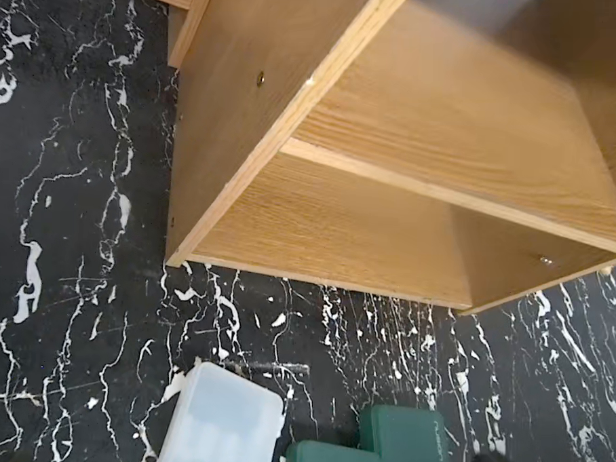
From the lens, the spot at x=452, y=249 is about 50 cm away.
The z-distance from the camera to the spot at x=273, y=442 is 31 cm.
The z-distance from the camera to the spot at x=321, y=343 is 39 cm.
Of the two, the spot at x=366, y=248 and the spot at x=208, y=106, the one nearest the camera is the spot at x=208, y=106.
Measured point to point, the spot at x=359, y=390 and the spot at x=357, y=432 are 3 cm apart.
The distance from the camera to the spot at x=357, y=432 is 38 cm.
